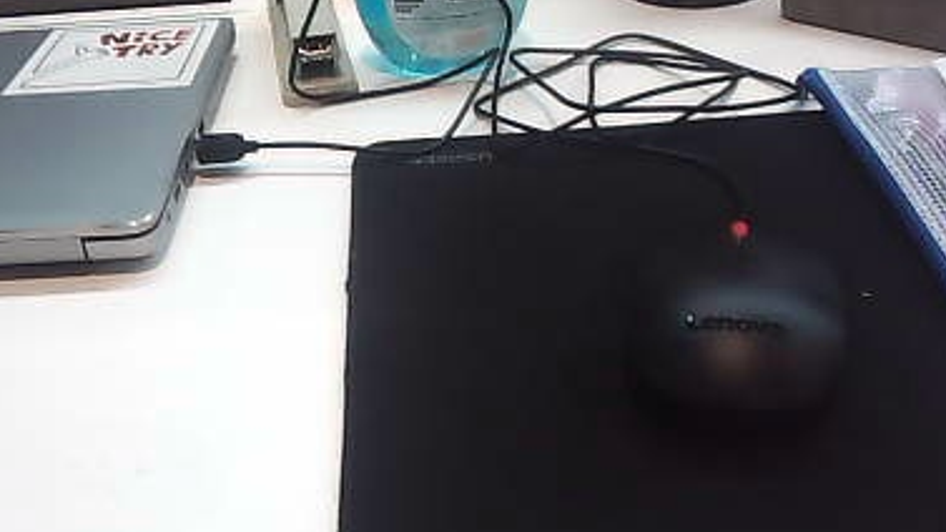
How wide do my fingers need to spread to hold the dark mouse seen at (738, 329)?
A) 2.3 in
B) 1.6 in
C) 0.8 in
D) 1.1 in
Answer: A
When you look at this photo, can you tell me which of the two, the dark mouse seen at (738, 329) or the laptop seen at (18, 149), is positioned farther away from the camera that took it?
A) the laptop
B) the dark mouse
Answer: A
